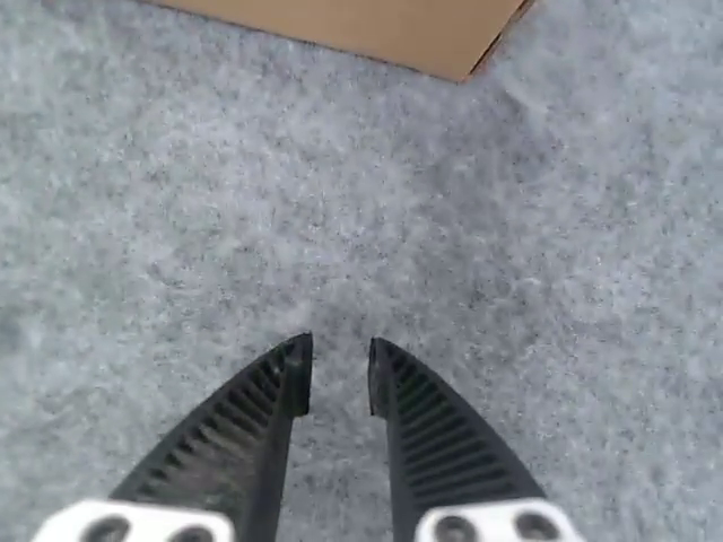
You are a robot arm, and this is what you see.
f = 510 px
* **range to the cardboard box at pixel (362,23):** 6 inches
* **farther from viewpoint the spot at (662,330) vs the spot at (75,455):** The spot at (662,330)
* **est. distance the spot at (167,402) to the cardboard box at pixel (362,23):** 5 inches
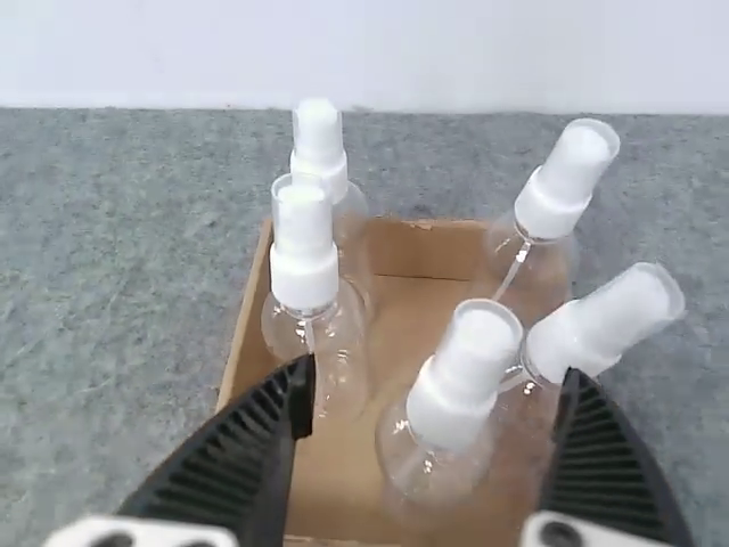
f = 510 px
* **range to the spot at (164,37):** 17 inches
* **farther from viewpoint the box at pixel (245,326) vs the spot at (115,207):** The spot at (115,207)
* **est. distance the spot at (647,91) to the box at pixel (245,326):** 16 inches
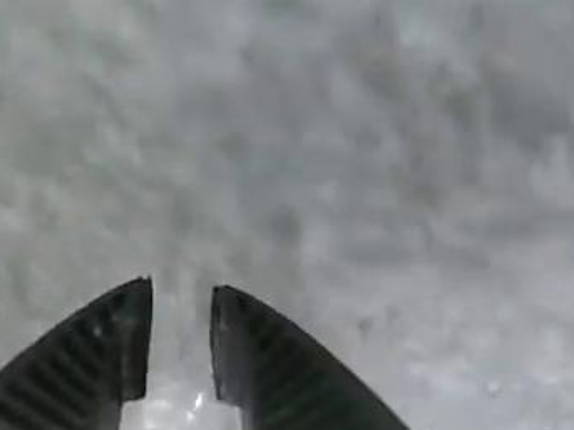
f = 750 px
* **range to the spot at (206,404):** 6 inches
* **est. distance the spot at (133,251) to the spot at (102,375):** 1 inch
